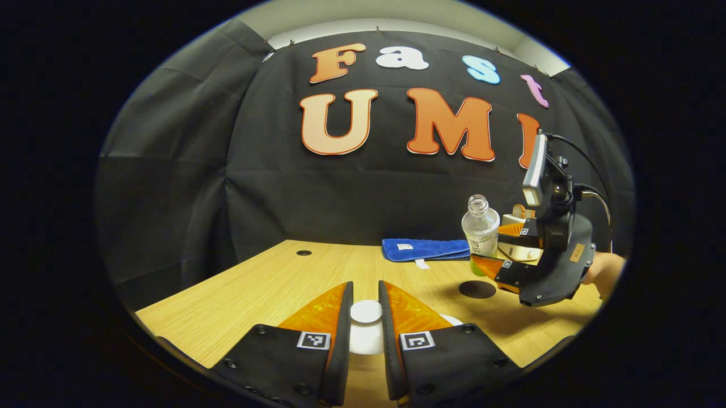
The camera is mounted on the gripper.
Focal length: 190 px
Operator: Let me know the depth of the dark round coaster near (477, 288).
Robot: 0.324 m
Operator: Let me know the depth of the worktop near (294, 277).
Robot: 0.397 m
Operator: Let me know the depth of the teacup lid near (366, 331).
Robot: 0.081 m
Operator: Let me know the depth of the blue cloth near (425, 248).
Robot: 0.594 m
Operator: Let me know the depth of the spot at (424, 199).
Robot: 0.643 m
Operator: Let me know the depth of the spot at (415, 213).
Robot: 0.661 m
